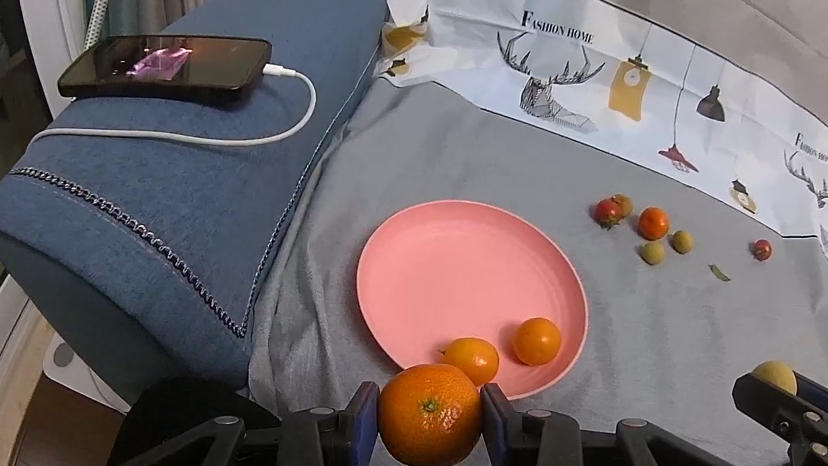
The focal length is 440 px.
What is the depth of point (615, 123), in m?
0.628
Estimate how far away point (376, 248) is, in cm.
37.0
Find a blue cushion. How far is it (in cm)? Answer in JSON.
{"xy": [174, 230], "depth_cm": 21.0}
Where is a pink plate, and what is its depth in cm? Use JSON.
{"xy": [448, 269], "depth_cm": 39.2}
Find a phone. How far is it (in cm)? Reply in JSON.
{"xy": [187, 67], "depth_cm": 24.0}
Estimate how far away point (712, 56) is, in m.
0.581
